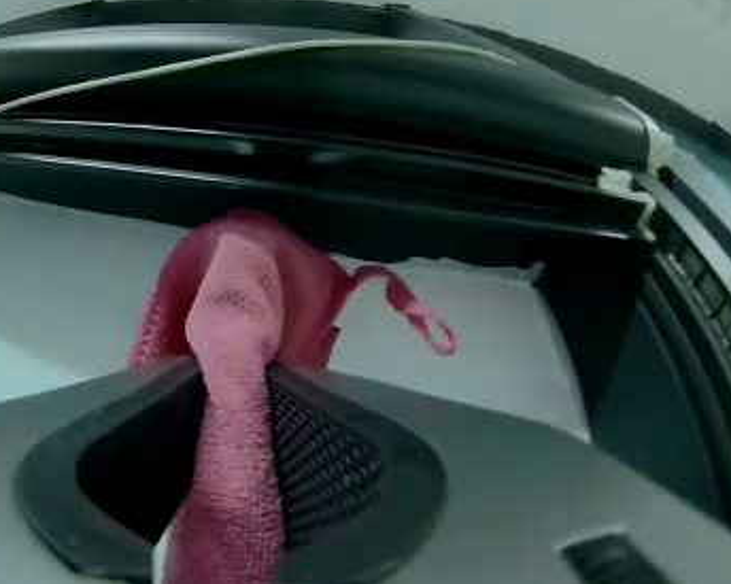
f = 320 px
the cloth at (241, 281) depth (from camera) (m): 0.108
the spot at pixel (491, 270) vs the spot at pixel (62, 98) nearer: spot at pixel (62, 98)
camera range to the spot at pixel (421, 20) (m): 0.501
